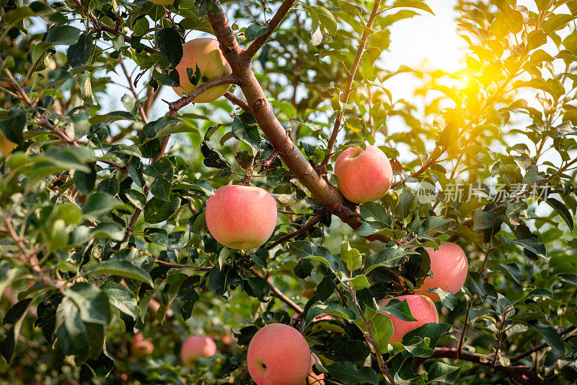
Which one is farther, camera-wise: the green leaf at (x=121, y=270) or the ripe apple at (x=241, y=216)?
The ripe apple.
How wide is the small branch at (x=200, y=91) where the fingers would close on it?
1.0 cm.
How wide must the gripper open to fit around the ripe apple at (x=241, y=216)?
8.5 cm.
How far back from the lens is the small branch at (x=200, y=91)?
68.3 cm.
